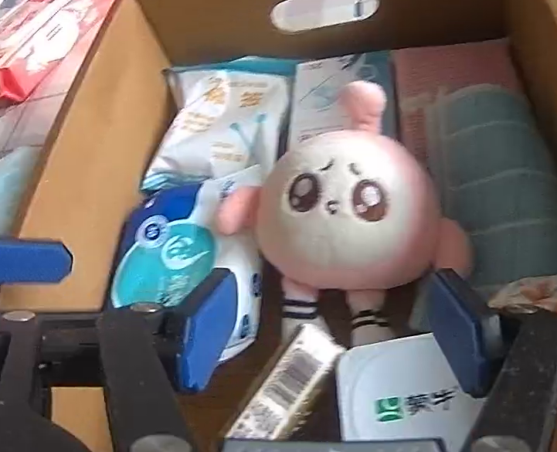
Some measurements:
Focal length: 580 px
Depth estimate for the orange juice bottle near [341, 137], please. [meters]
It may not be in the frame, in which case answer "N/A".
N/A

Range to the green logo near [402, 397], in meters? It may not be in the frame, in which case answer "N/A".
Somewhere near 0.225 meters.

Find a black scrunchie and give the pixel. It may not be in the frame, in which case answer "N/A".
N/A

